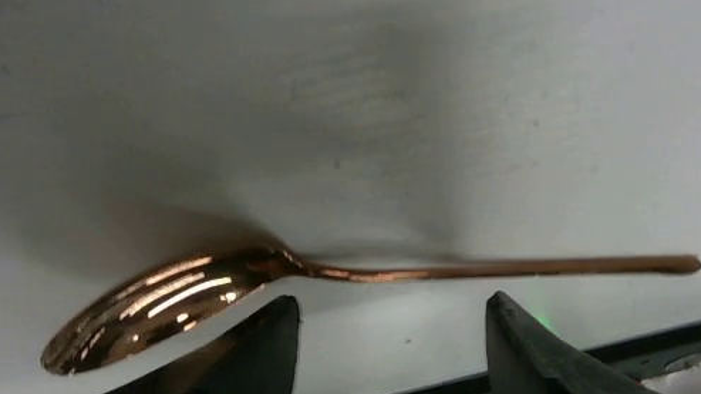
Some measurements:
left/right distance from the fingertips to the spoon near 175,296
5.0 centimeters to the left.
